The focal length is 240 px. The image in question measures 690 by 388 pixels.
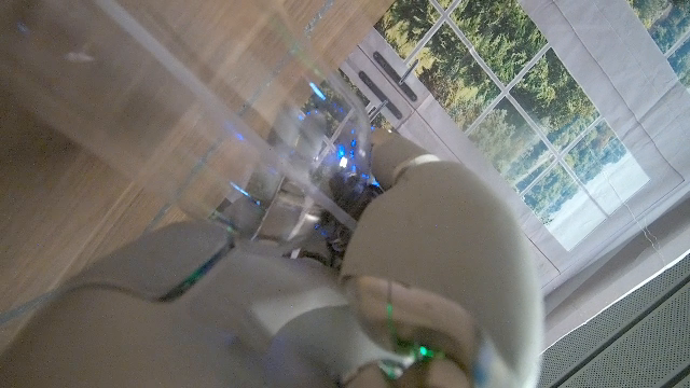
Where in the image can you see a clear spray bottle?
(233,162)

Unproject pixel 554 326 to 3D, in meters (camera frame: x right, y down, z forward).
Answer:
(0.540, 0.300, 0.634)

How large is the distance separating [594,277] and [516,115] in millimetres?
445

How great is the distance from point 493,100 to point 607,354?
1247mm

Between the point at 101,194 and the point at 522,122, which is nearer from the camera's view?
the point at 101,194

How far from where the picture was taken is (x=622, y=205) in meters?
0.58

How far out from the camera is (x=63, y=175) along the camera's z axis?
13.7cm

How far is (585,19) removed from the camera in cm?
49.4

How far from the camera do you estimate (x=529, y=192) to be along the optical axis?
57.6cm

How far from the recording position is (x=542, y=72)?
51.7cm

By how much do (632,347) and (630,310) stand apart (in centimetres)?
14.5

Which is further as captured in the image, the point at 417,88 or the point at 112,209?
the point at 417,88

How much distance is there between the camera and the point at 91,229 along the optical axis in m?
0.20

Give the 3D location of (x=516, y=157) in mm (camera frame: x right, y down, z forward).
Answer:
(387, -95, 557)

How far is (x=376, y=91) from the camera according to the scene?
51.7 centimetres

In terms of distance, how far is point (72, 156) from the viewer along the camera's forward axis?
0.434 feet

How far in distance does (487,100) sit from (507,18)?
147mm

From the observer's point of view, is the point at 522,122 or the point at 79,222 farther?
the point at 522,122
